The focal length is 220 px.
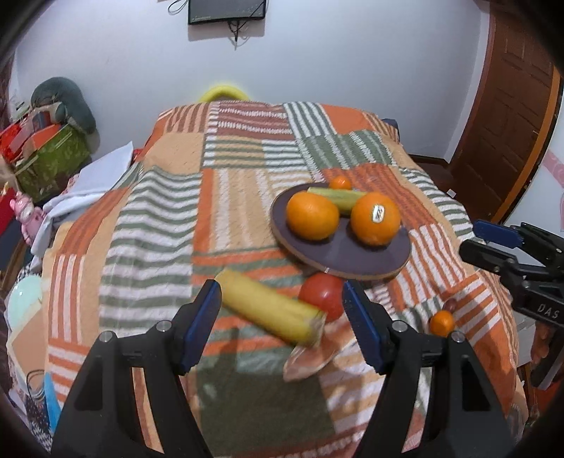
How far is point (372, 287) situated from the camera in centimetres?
22.5

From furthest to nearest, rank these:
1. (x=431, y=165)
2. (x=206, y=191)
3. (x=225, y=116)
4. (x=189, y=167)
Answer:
(x=431, y=165) > (x=225, y=116) > (x=189, y=167) > (x=206, y=191)

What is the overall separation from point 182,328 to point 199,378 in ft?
0.417

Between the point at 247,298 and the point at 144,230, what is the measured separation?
16.2 centimetres

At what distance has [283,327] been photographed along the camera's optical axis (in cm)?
15.7

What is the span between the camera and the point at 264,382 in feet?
0.503

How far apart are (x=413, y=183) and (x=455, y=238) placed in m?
0.153

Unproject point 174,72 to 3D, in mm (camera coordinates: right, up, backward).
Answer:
(-605, 864, -866)

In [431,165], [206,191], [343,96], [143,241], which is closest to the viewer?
[143,241]

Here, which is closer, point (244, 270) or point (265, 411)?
point (265, 411)

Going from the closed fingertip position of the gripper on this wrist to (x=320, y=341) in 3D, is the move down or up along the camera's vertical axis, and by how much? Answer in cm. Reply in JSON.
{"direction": "down", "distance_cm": 5.6}

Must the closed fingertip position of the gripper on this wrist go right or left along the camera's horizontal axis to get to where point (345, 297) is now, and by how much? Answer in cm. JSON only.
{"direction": "right", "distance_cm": 3.2}

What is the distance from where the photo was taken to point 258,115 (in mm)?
490

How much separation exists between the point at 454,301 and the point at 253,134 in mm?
481

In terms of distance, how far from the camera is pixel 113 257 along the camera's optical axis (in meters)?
0.195

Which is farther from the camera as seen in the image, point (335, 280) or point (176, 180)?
point (176, 180)

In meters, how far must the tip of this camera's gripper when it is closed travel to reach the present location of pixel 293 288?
0.095

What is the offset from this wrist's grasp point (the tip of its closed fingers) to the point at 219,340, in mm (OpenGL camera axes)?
(-60, -72, -46)

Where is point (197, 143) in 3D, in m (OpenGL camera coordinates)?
(-0.172, 0.168, -0.388)

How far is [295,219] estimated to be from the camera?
237 mm

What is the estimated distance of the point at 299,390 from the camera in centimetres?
14.8

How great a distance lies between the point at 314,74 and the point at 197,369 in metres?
1.403

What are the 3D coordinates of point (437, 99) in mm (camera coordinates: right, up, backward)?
(1279, 1060, -1212)

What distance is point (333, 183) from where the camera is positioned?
1.047ft

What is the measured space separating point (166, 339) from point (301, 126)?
52.8 cm

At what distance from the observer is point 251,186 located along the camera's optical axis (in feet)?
1.148

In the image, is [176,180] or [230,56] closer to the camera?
[176,180]
